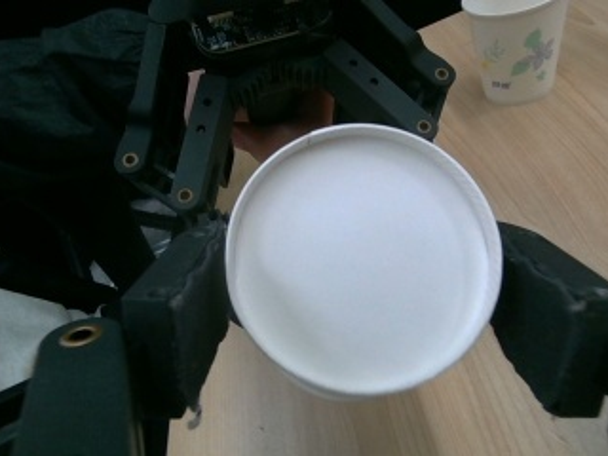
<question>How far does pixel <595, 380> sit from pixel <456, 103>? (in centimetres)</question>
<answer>Somewhere around 32.6 cm.</answer>
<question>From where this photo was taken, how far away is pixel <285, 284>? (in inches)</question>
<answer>Its depth is about 3.2 in.</answer>
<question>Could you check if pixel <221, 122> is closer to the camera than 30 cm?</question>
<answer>yes</answer>
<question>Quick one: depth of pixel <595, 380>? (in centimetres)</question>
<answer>I'd say 6.8 cm.</answer>
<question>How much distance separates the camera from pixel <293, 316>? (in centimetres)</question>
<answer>I'd estimate 8.1 cm.</answer>
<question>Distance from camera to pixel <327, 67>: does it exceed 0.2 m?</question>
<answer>no</answer>
